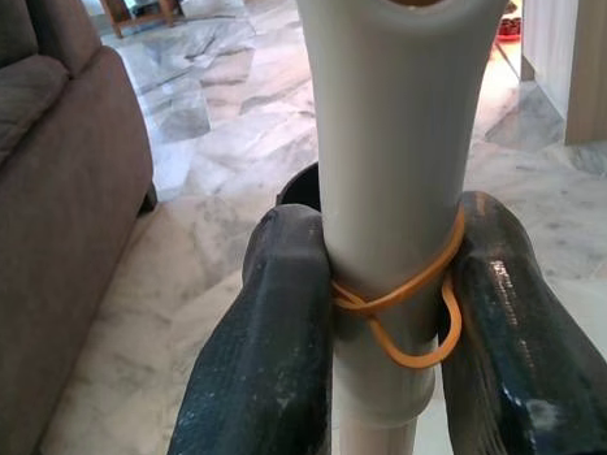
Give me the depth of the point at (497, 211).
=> Approximately 8.1 cm.
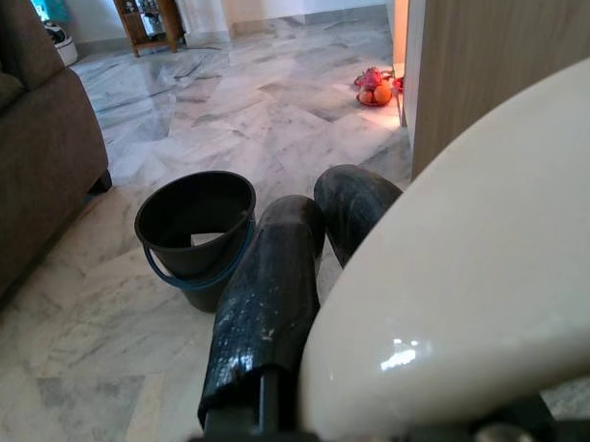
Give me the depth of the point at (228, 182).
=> Approximately 101.4 cm.
